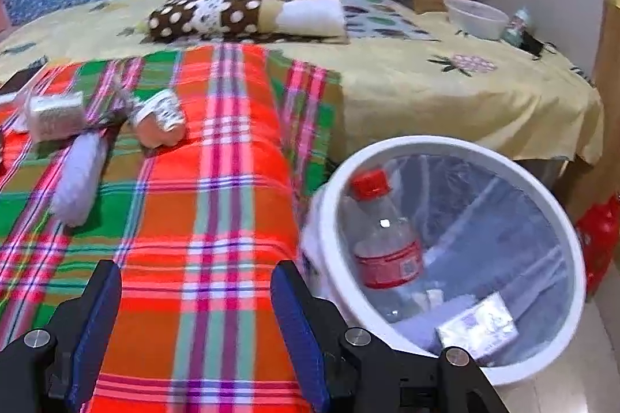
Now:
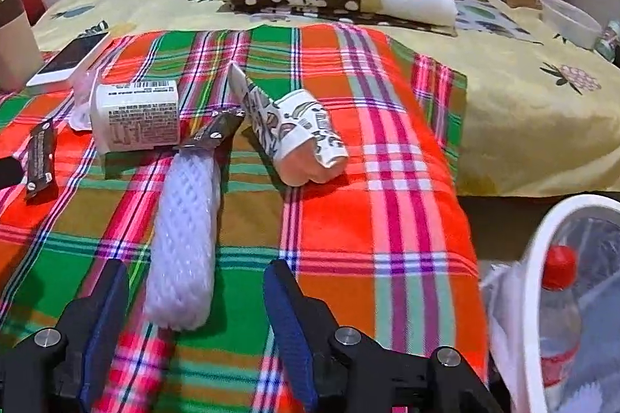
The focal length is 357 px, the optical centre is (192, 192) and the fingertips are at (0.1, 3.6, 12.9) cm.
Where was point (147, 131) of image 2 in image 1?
[63, 124]
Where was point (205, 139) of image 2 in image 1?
[98, 126]
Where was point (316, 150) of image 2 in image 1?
[158, 121]
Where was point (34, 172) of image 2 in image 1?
out of view
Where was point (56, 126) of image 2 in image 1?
[5, 132]
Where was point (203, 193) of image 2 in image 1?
[90, 152]
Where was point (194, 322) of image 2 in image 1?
[80, 220]
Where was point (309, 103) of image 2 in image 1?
[167, 98]
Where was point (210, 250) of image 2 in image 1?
[89, 178]
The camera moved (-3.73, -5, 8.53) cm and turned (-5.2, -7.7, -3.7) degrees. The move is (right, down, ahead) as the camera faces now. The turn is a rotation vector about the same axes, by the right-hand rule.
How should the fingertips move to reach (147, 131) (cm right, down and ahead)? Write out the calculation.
Same point in image 1: (63, 124)
Lens distortion: too large to triangulate
Depth by eye ~ 17.9 cm
Right of the camera = (x - centre x) * depth / focal length = (147 - 192) * 17.9 / 357 = -2.3 cm
Down from the camera = (y - centre y) * depth / focal length = (131 - 192) * 17.9 / 357 = -3.1 cm
From the fingertips = (right, down, depth) - fingertips = (-2.3, -3.1, 17.9) - (0.1, 3.6, 12.9) = (-2.4, -6.7, 5.0) cm
Between the fingers? no
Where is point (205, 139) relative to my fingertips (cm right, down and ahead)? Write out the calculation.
Same point in image 1: (98, 126)
Lens distortion: too large to triangulate
Depth by eye ~ 17.1 cm
Right of the camera = (x - centre x) * depth / focal length = (205 - 192) * 17.1 / 357 = 0.6 cm
Down from the camera = (y - centre y) * depth / focal length = (139 - 192) * 17.1 / 357 = -2.5 cm
From the fingertips = (right, down, depth) - fingertips = (0.6, -2.5, 17.1) - (0.1, 3.6, 12.9) = (0.5, -6.1, 4.2) cm
Between the fingers? no
